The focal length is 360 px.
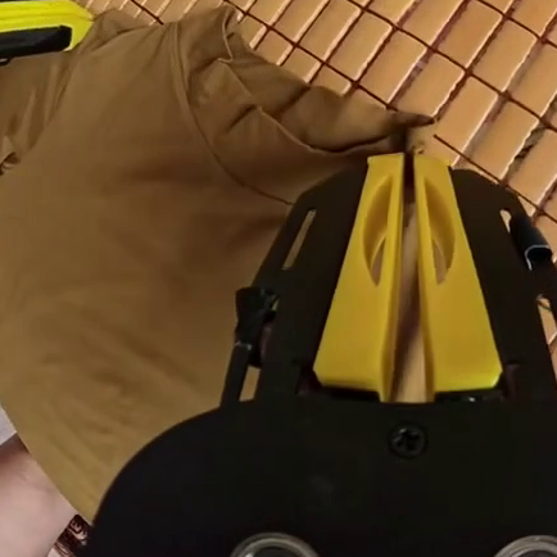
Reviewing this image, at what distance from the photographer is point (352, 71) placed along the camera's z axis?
154mm

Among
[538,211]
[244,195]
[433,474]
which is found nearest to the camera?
[433,474]

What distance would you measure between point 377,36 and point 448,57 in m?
0.038

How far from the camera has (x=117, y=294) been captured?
244mm

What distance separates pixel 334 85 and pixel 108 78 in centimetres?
17.0

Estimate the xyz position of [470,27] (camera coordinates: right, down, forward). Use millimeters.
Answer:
(87, -117, 123)

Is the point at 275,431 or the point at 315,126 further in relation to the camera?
the point at 315,126

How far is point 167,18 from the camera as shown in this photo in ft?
0.653

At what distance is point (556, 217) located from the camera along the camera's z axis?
0.416 ft

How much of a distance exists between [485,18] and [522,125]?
59 millimetres

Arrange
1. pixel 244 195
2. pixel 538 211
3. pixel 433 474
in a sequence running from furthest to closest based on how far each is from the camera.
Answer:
1. pixel 244 195
2. pixel 538 211
3. pixel 433 474

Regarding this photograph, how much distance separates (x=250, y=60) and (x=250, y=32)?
20 millimetres

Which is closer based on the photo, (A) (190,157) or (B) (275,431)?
(B) (275,431)

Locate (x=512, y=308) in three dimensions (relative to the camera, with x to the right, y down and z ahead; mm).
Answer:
(45, 9, 63)

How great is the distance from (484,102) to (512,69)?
0.022 meters

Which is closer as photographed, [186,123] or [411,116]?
[411,116]

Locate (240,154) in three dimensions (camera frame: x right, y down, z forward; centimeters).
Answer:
(-2.2, -6.3, 18.6)

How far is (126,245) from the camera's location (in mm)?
234

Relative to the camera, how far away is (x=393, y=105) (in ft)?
0.486

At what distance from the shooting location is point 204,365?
0.223 m

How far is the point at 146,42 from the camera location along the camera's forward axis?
203 millimetres

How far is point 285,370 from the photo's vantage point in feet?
0.230

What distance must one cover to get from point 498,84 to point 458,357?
0.448 feet
